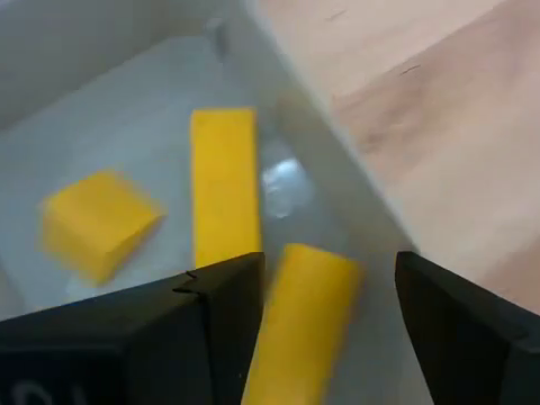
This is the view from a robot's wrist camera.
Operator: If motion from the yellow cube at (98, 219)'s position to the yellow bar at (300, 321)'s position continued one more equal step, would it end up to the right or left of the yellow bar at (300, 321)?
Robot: right
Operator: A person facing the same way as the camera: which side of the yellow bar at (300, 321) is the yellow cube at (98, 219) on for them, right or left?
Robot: left
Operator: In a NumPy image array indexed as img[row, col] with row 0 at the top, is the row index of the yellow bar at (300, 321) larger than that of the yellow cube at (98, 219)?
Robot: yes
